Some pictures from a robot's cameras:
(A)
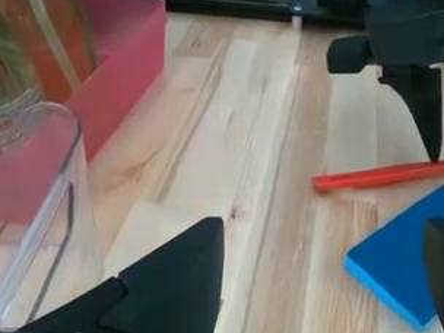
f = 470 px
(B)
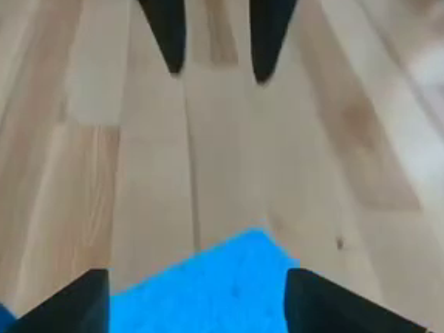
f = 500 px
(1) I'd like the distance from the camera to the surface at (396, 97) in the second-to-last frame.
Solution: Somewhere near 43.8 centimetres.
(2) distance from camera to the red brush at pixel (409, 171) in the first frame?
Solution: The camera is 34.6 centimetres from the red brush at pixel (409, 171) in the first frame.
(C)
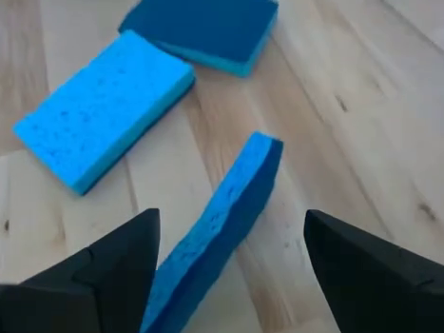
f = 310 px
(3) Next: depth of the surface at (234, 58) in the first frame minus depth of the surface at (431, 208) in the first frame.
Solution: About 19.5 centimetres.
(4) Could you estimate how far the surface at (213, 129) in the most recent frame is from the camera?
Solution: Looks like 20.2 centimetres.
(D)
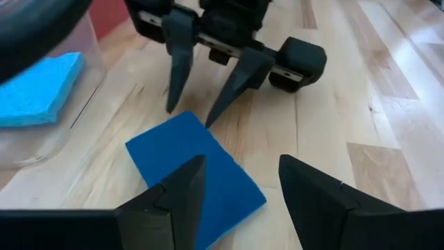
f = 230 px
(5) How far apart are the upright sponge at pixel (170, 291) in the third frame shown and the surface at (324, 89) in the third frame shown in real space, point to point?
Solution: They're about 16.7 centimetres apart.
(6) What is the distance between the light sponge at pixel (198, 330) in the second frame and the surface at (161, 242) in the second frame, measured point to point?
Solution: It comes to 6.3 centimetres.
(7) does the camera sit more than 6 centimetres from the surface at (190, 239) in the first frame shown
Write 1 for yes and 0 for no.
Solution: 1
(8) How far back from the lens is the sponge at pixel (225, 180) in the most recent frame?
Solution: Close to 16.1 centimetres.
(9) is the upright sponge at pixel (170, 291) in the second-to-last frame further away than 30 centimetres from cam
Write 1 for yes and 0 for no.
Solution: 0
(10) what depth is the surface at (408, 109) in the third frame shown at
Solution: Depth: 20.5 centimetres.
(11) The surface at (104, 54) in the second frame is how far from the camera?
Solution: 38.9 centimetres or so.
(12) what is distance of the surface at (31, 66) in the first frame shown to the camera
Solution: It's about 33.4 centimetres away.
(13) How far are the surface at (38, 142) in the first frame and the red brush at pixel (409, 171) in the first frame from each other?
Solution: About 25.6 centimetres.
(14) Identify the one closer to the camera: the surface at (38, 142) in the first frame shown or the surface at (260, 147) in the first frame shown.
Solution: The surface at (38, 142) in the first frame shown, it seems.
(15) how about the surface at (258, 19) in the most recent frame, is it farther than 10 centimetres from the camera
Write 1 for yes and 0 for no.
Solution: 1
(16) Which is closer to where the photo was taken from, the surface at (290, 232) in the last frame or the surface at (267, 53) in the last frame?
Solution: I'd say the surface at (290, 232) in the last frame.
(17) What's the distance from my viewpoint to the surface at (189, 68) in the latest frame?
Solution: Estimated at 20.4 centimetres.
